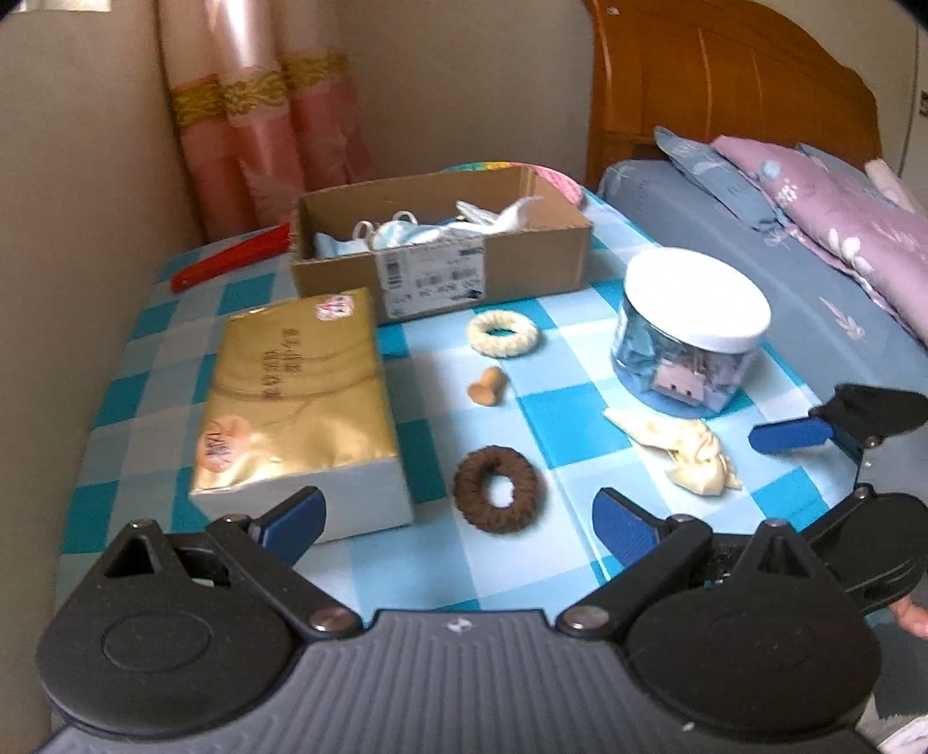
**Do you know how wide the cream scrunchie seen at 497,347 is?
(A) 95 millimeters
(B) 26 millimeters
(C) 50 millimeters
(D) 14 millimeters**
C

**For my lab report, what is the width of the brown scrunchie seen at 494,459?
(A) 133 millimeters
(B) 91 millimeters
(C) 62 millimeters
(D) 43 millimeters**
D

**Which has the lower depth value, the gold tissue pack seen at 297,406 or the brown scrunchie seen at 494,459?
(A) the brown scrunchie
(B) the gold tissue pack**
B

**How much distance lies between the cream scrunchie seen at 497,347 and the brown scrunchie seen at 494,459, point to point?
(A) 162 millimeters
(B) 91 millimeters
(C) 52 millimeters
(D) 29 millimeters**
B

